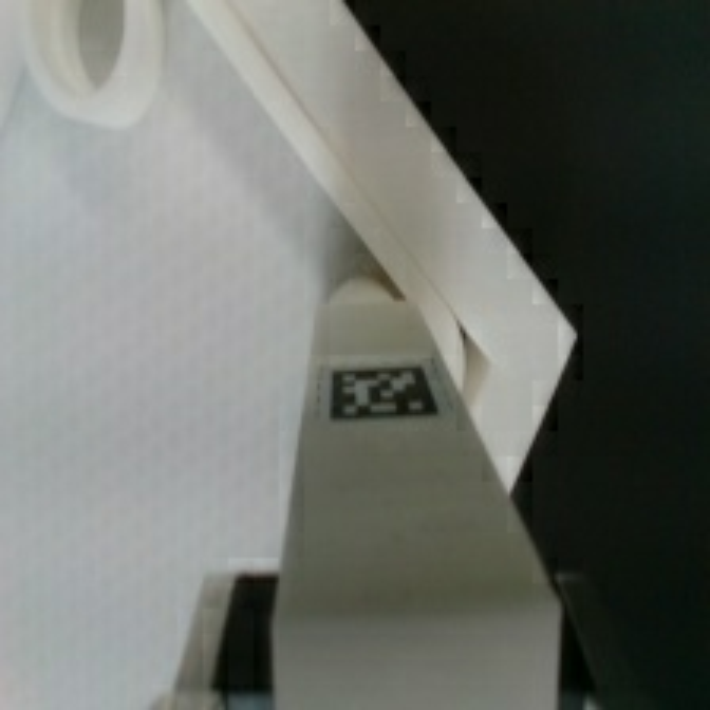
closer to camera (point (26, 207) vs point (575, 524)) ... point (26, 207)
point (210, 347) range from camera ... 0.18 m
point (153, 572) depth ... 0.18 m
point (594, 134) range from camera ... 0.18 m
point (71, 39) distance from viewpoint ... 0.16 m
